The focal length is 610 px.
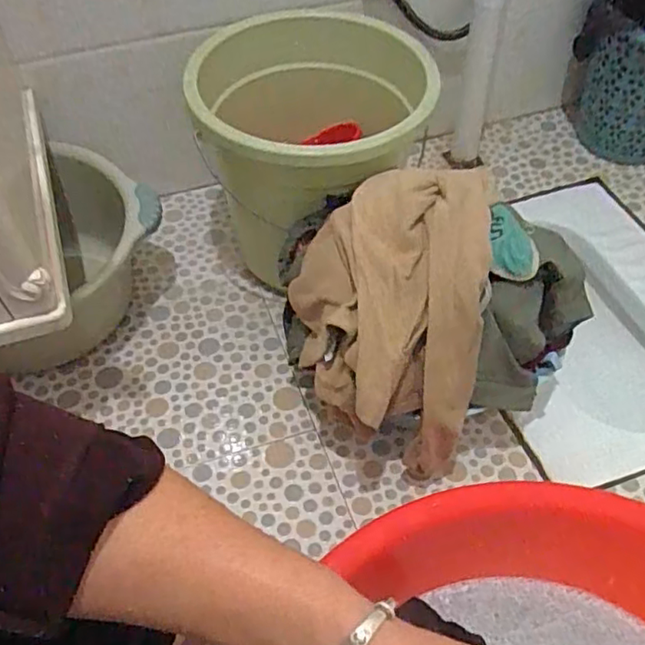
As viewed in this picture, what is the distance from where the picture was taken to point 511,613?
2.008 feet

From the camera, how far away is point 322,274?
0.710 m

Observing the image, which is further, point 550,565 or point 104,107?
point 104,107

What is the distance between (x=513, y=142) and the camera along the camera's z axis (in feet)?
3.941

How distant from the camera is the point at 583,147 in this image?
117.9cm

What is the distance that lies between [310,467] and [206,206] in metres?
0.532

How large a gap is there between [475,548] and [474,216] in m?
0.346

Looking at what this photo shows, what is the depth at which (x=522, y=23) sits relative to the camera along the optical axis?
1118mm

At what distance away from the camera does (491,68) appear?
115.1 cm

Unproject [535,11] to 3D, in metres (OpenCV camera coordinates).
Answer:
(0.359, -0.508, 1.111)

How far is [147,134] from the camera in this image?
3.514ft

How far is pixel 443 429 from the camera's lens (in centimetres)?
68.9

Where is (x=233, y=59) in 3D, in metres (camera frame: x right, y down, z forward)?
(-0.127, -0.366, 0.939)

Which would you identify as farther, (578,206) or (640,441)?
(578,206)

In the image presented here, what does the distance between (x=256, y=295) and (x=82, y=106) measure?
0.391 meters

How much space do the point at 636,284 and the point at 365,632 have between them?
898mm

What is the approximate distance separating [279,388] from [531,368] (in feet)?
1.125

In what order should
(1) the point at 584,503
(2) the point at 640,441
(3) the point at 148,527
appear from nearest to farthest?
(3) the point at 148,527 < (1) the point at 584,503 < (2) the point at 640,441

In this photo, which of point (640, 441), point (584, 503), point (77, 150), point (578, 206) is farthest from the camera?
point (578, 206)

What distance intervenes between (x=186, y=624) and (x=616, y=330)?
0.820m

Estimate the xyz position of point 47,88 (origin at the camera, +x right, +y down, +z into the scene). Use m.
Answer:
(-0.405, -0.335, 0.966)

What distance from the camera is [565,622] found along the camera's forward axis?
1.985 feet

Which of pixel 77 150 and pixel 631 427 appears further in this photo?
pixel 77 150
